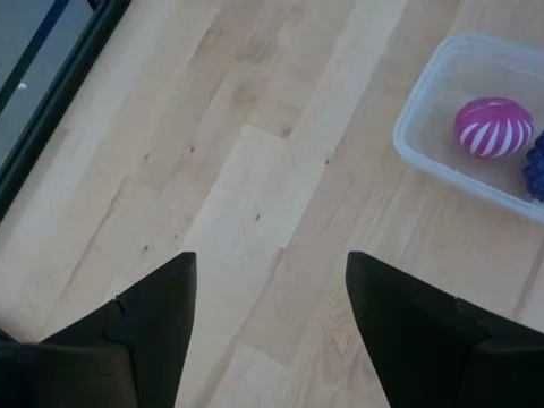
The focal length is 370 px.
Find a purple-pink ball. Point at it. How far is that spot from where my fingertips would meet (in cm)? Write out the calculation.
Where the fingertips would meet: pixel (275, 271), depth ≈ 11.0 cm
Purple-pink ball: pixel (493, 122), depth ≈ 28.0 cm
Forward = object depth − fingertip depth = 28.0 − 11.0 = 17.0 cm
Right of the fingertips ≈ 18.4 cm
Down from the fingertips ≈ -8.4 cm
Straight-line distance = √(forward² + right² + down²) = √(17.0² + 18.4² + (-8.4)²) = 26.4 cm
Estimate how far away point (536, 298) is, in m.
0.292
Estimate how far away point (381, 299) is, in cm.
8.5
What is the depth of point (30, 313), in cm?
38.0
